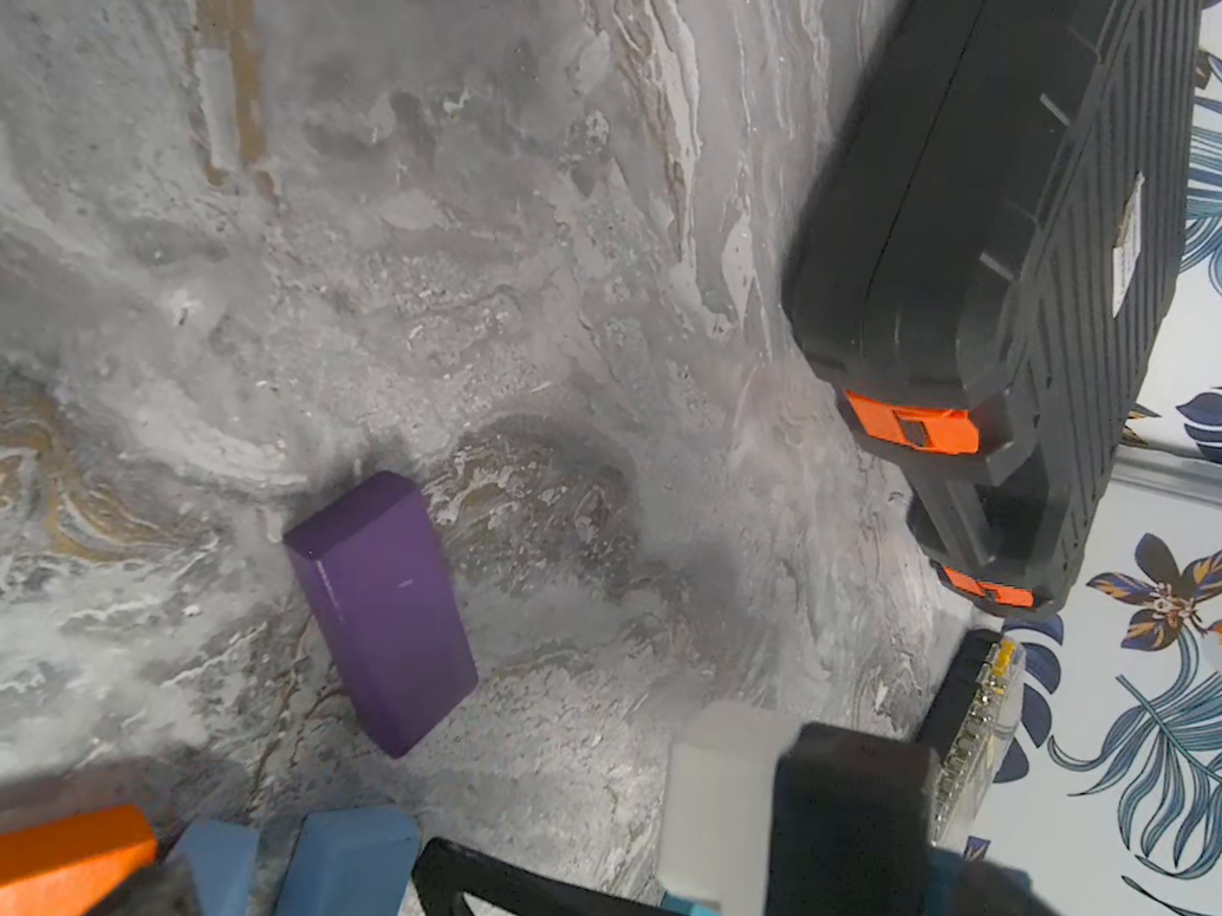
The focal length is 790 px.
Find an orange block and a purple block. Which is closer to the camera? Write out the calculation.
Orange block: pixel (32, 877), depth ≈ 13.7 cm
Purple block: pixel (364, 547), depth ≈ 17.1 cm
Depths: 13.7 < 17.1
Closer: orange block
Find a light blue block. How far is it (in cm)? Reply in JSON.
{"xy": [348, 868], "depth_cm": 18.9}
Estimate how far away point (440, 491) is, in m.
0.204
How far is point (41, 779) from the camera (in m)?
0.148
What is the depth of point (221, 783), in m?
0.176
